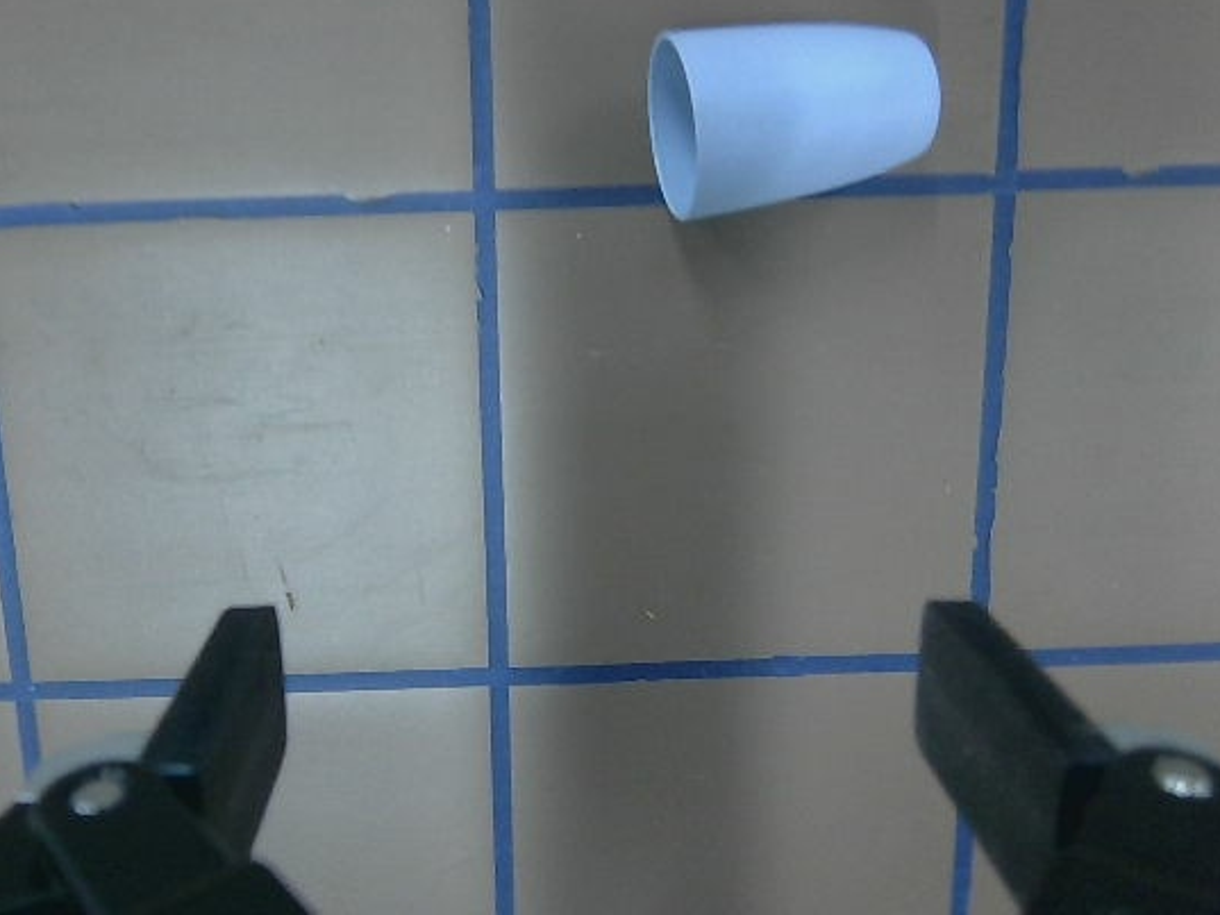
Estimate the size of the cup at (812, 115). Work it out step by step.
Actual size ≈ 12.2 cm
Edge pixels: (650, 127), (940, 106)
Apparent size = sqrt((940 - 650)^2 + (127 - 106)^2) = 291 px
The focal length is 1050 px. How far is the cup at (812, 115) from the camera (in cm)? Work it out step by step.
Distance = focal length * actual size / apparent size = 1050 * 12.2 / 291 = 44.0 cm
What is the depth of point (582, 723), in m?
0.52
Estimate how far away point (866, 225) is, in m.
0.49
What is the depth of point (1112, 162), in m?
0.49
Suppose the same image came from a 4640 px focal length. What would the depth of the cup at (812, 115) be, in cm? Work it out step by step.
Distance = focal length * actual size / apparent size = 4640 * 12.2 / 291 = 194.5 cm
